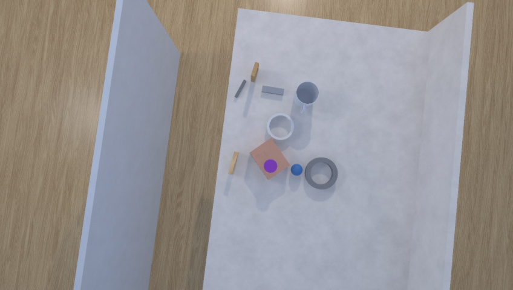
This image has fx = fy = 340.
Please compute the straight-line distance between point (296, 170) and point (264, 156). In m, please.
0.115
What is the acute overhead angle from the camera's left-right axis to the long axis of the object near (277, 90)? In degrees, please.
9
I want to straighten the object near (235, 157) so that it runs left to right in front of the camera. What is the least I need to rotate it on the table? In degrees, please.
74
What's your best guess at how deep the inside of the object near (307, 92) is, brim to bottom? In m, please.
0.085
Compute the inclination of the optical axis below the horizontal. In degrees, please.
87
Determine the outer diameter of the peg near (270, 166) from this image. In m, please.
0.043
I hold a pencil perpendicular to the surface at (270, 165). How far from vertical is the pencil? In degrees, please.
0
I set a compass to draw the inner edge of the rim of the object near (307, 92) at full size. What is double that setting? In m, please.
0.072
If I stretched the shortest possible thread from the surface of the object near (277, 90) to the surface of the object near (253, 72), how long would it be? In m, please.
0.031
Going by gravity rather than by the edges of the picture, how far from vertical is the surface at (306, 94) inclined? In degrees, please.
89
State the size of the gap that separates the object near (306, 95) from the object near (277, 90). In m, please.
0.037
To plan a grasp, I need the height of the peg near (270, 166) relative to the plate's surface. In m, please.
0.019
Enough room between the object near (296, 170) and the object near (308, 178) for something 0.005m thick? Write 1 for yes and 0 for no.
1
